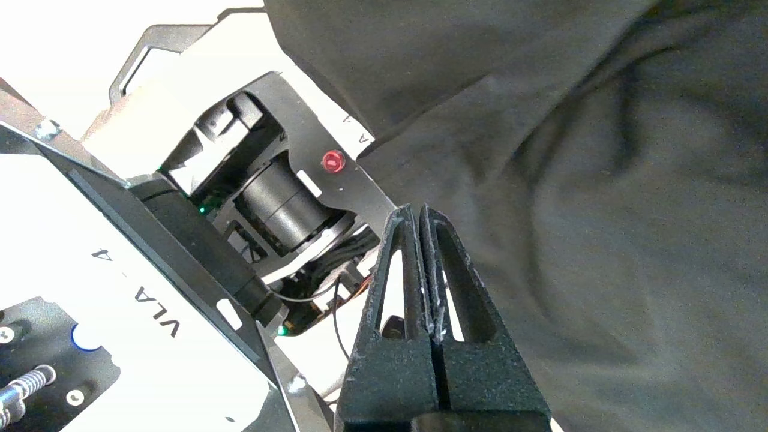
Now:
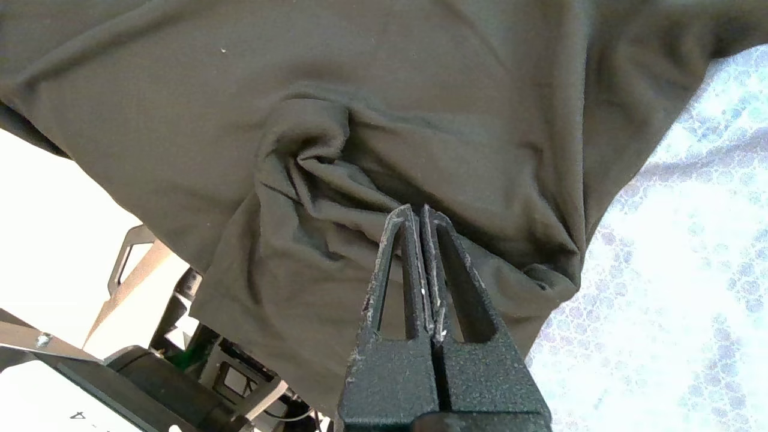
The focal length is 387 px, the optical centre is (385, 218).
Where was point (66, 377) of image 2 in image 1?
[83, 192]
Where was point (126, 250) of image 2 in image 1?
[141, 51]
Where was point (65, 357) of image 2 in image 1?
[80, 165]
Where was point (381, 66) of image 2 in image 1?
out of view
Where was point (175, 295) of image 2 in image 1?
[193, 129]
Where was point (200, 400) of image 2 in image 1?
[230, 264]
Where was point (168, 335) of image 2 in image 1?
[172, 171]
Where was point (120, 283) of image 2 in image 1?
[125, 93]
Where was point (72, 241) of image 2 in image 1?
[67, 17]
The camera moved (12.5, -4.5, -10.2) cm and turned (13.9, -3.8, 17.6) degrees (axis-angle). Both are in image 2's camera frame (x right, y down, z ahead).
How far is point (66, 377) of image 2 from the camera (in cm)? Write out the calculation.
Same point in image 1: (83, 192)
Lens distortion: small
Without the rotation = (83, 192) rotated by (-13.9, 3.8, -17.6) degrees = (131, 373)
Shift in x = 131 - 66 = 65 px
Pixels from centre = 131 - 385 = -254 px
Depth = (focal length * move right - pixels from centre * move ahead) / shift = (387 * 12.5 - (-254) * (-10.2)) / 65 = (4837.5 - 2590.8) / 65 = 2246.7 / 65 = 34.6 cm
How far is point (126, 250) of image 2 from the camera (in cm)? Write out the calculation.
Same point in image 1: (141, 51)
Lens distortion: small
Without the rotation = (141, 51) rotated by (-13.9, 3.8, -17.6) degrees = (164, 225)
Shift in x = 164 - 126 = 38 px
Pixels from centre = 164 - 385 = -221 px
Depth = (focal length * move right - pixels from centre * move ahead) / shift = (387 * 12.5 - (-221) * (-10.2)) / 38 = (4837.5 - 2254.2) / 38 = 2583.3 / 38 = 68.0 cm
